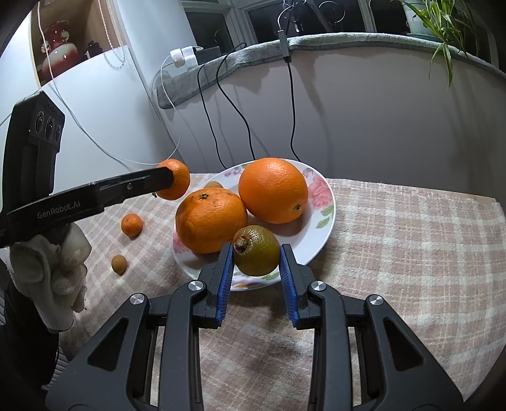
**Question:** Is the kiwi more than 5 cm wide, edge to edge?
A: No
B: Yes
**Answer:** A

**Question:** Which sits further from the lens, the small brown fruit or the floral plate?
A: the small brown fruit
B: the floral plate
**Answer:** A

**Question:** I'd like to know which is nearer the camera: the kiwi or the checked cloth.
A: the kiwi
B: the checked cloth
**Answer:** A

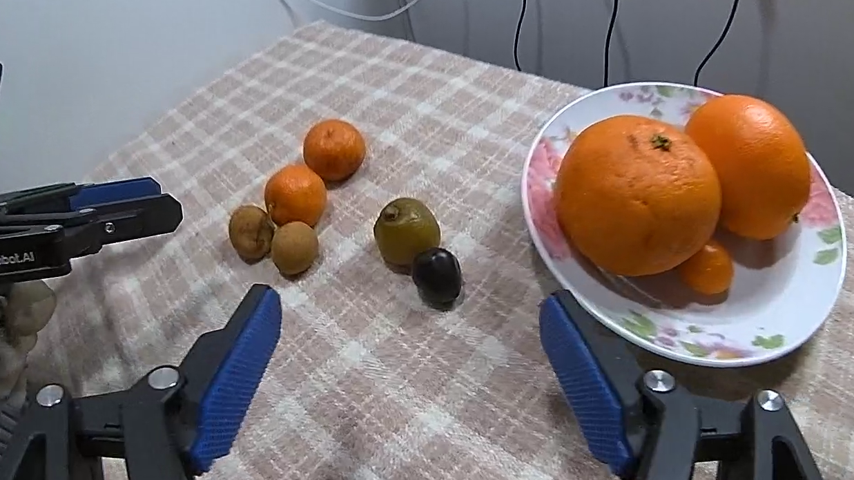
**Question:** Is the dark plum more than 1 cm wide, edge to edge?
A: Yes
B: No
**Answer:** A

